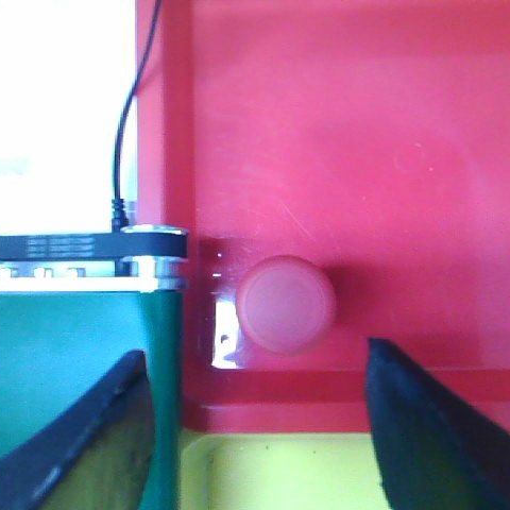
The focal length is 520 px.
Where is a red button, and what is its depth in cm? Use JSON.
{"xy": [285, 304], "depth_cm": 19.4}
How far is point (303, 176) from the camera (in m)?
0.276
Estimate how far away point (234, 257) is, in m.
0.273
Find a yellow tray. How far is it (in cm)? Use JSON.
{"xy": [277, 472], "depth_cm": 26.3}
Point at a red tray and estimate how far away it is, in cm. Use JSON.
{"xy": [426, 160], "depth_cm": 27.3}
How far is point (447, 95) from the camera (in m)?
0.275
